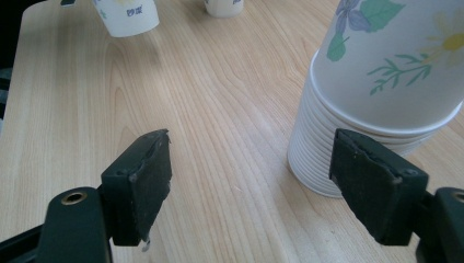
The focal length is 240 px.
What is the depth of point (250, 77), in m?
0.26
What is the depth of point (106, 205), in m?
0.07
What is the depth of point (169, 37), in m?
0.31
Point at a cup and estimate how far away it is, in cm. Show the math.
Position in the image: (129, 15)
Edges: (101, 18), (158, 18)
Apparent size = 158 − 101 = 57 px
Physical size ≈ 5.4 cm
Distance from the camera = focal length × physical size ÷ apparent size = 240 × 5.4 ÷ 57 = 22.7 cm
